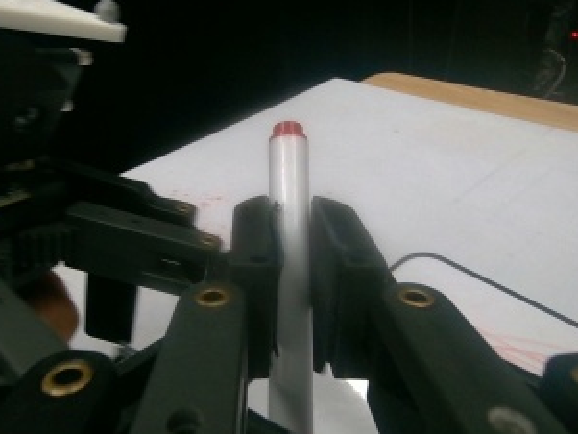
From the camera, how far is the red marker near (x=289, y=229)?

95 mm

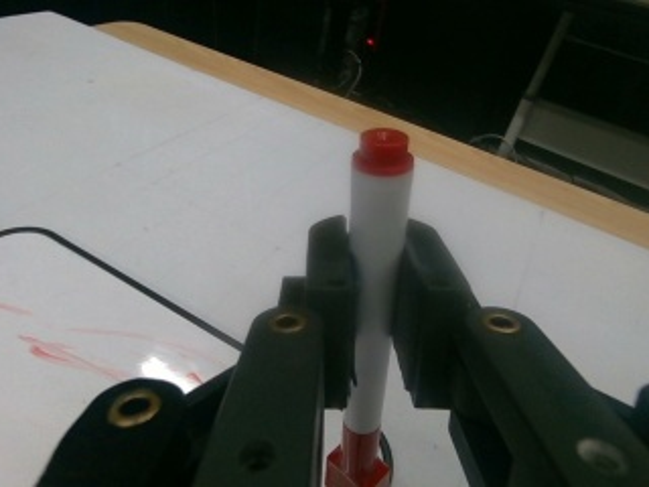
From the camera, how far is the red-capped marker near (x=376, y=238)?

86 mm

